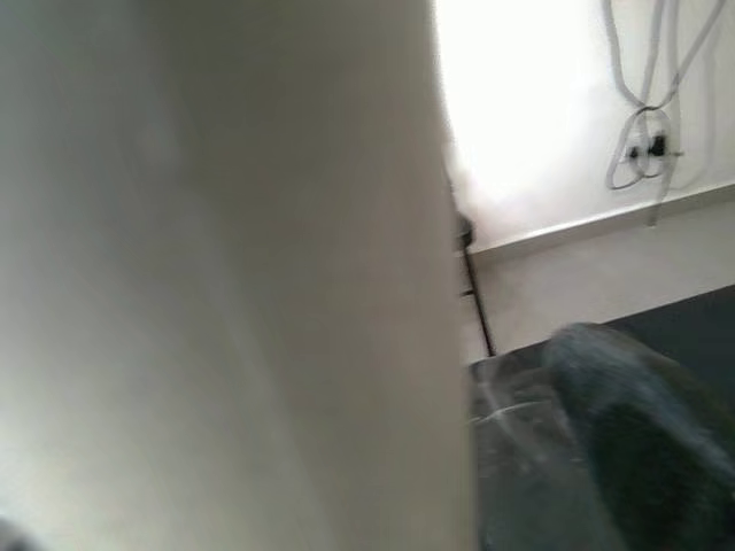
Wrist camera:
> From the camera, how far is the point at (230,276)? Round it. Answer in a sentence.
The point at (230,276) lies at roughly 4 cm from the camera.
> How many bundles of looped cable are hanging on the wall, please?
There is one bundle of looped cable on the wall.
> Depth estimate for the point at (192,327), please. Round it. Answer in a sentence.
The distance between the lens and the point at (192,327) is 4 cm.
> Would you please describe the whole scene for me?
A large, blurry, pale grey surface fills the left side and much of the middle of the view. To the right there is a bright white wall with looped cables, a pale floor and a dark surface. A dark, rounded, blurred object is at the lower right.
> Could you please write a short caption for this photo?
Blurry close-up in a white-walled room
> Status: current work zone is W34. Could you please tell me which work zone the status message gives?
The status message gives work zone W34.
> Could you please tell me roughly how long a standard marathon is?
About 42.2 kilometres
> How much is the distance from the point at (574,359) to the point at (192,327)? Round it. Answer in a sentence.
As the crow flies, the point at (574,359) to the point at (192,327) is 7 cm.
